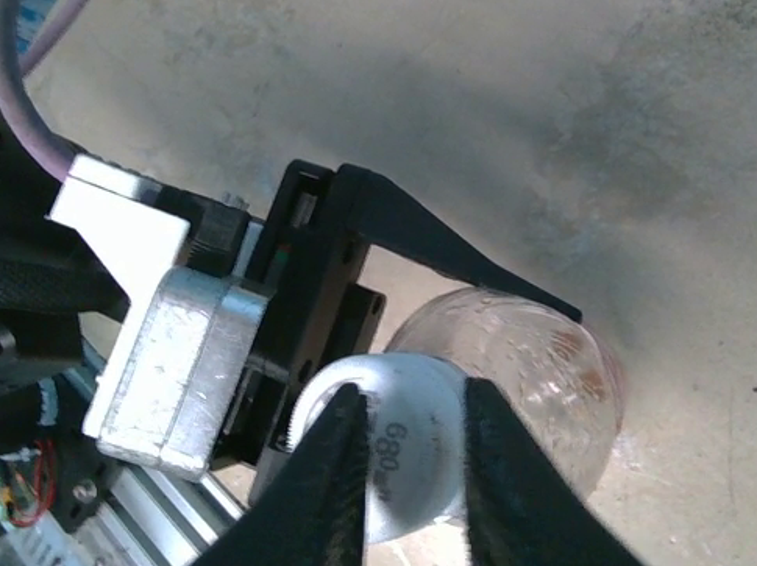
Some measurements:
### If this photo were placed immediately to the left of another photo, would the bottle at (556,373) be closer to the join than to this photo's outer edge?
yes

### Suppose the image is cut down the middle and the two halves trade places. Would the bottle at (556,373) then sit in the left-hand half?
yes

